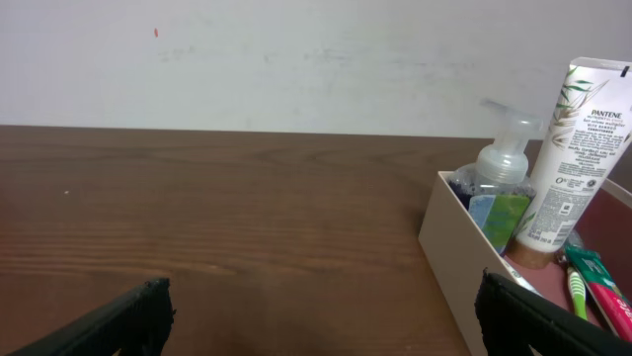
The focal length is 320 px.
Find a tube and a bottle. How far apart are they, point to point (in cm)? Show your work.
Tube: pixel (587, 139), depth ≈ 27.5 cm
Bottle: pixel (490, 183), depth ≈ 28.9 cm
Difference in the image plane ≈ 8.6 cm
Depth difference = 28.9 - 27.5 = 1.4 cm
Total distance = sqrt(difference in the image plane^2 + depth difference^2) = sqrt(8.6^2 + 1.4^2) = 8.7 cm
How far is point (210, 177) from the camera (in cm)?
46.2
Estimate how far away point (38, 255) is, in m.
0.314
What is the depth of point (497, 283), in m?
0.079
